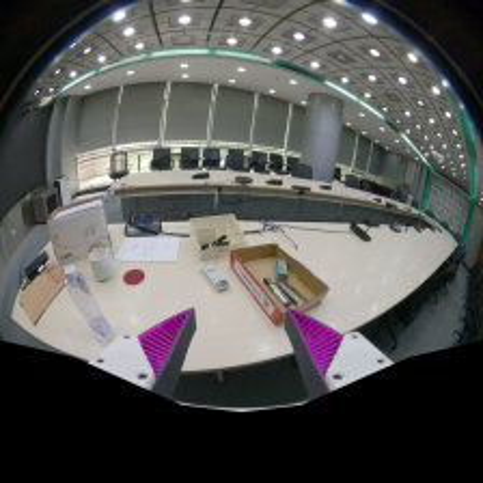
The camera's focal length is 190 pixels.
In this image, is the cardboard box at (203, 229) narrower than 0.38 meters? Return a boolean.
True
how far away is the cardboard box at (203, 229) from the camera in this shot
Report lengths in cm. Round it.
83
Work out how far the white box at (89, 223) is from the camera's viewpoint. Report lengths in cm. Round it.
59
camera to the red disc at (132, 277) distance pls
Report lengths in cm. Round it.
62
